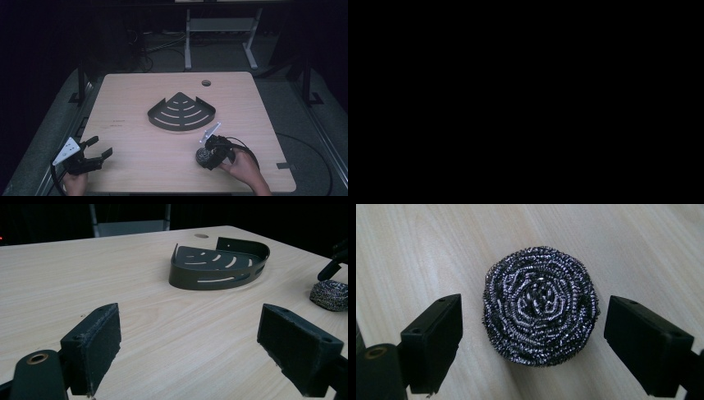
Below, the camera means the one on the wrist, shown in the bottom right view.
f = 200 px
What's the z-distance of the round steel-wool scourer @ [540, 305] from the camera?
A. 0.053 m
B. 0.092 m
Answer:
B
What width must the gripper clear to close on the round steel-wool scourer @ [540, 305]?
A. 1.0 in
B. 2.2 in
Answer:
B
